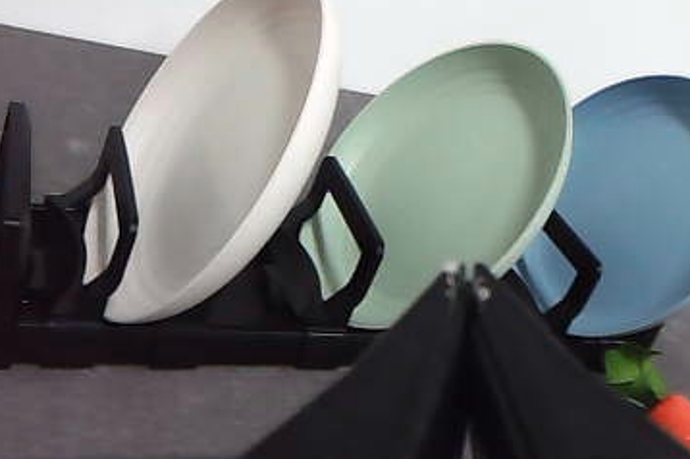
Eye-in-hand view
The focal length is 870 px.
fingertip approach offset of the green plate located at <453, 155> ... 0.41 metres
